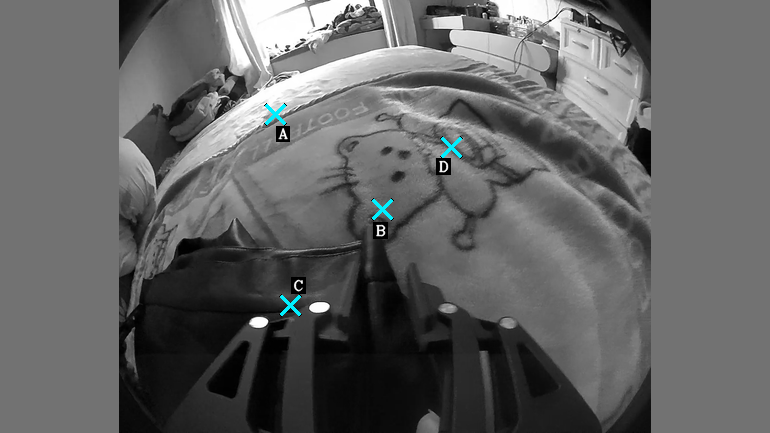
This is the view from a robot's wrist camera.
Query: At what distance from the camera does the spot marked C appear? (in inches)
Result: 4.4 inches
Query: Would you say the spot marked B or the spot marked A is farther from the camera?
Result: the spot marked A
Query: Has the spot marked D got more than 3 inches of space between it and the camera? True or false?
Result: true
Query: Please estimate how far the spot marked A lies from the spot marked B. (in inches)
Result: 20.4 inches
